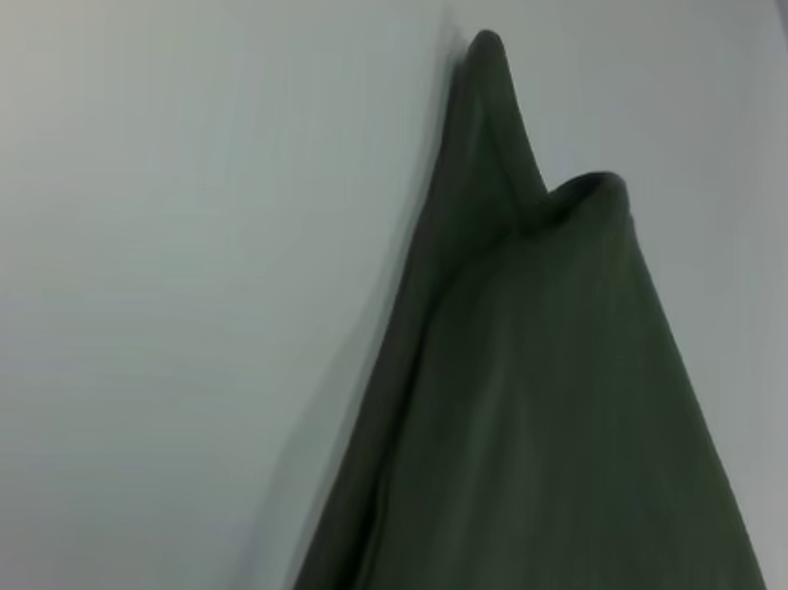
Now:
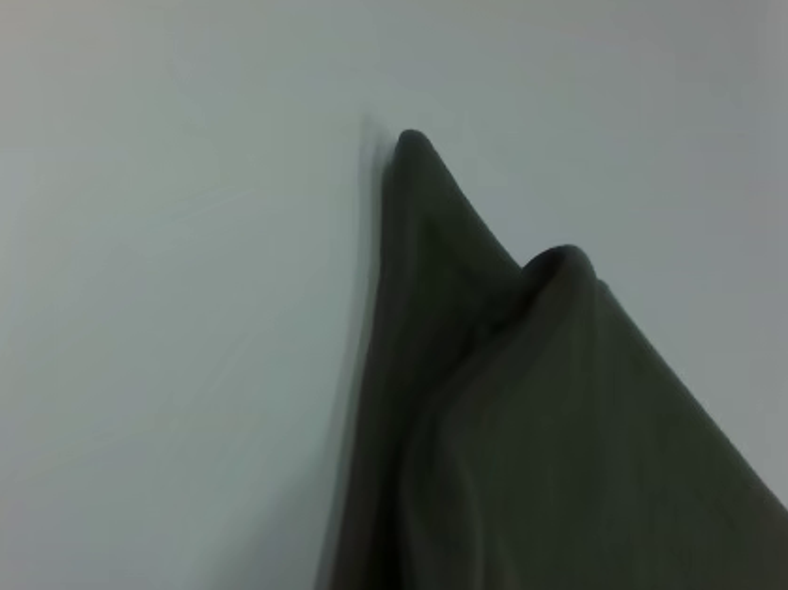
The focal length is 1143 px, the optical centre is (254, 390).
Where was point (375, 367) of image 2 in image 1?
[420, 235]
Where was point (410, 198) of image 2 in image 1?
[474, 96]
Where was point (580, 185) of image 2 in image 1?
[597, 149]
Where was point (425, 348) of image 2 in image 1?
[466, 232]
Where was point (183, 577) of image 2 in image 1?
[249, 350]
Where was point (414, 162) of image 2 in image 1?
[486, 61]
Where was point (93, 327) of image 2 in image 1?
[211, 101]
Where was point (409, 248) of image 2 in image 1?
[466, 140]
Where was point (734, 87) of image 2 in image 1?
[724, 118]
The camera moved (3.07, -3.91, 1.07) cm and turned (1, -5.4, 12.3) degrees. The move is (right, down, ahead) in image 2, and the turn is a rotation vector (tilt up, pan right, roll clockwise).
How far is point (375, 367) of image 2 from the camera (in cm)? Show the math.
In image 1: (420, 235)
Lens distortion: small
Corrected for the turn = (420, 235) rotated by (-1, 5.4, -12.3) degrees = (495, 209)
Disparity in y = 209 − 367 = -158 px
Pixels from centre = 209 − 390 = -181 px
Depth = (focal length × move down − pixels from centre × move ahead) / disparity = (1143 × (-3.91) − (-181) × 1.07) / (-158) = (-4469.13 − (-193.67)) / (-158) = -4275.46 / (-158) = 27.1 cm
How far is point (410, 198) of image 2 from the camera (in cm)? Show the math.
In image 1: (474, 96)
Lens distortion: small
Corrected for the turn = (474, 96) rotated by (-1, 5.4, -12.3) degrees = (519, 59)
Disparity in y = 59 − 198 = -139 px
Pixels from centre = 59 − 390 = -331 px
Depth = (focal length × move down − pixels from centre × move ahead) / disparity = (1143 × (-3.91) − (-331) × 1.07) / (-139) = (-4469.13 − (-354.17)) / (-139) = -4114.96 / (-139) = 29.6 cm
